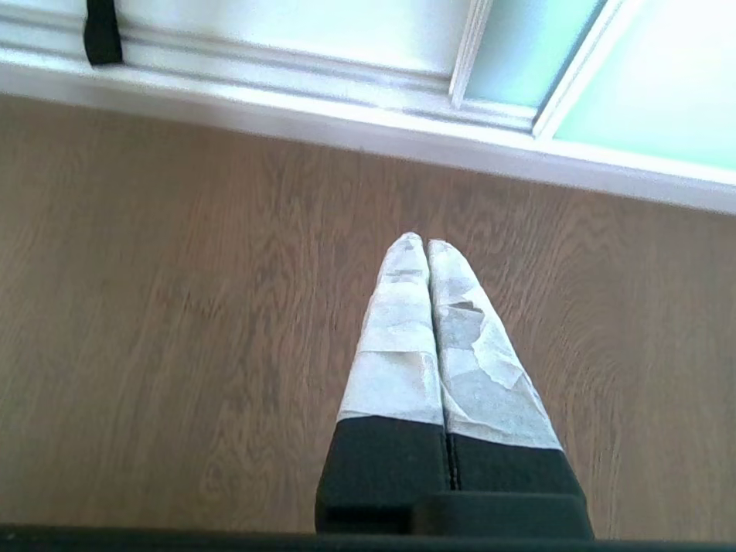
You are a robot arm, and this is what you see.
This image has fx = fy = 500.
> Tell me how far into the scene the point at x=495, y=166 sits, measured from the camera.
0.749 m
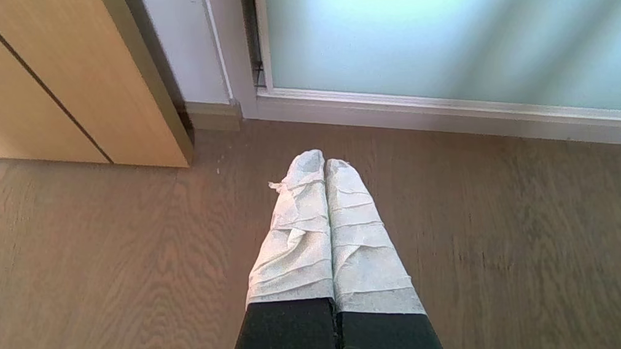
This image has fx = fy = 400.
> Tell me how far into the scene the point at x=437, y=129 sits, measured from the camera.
0.861 m
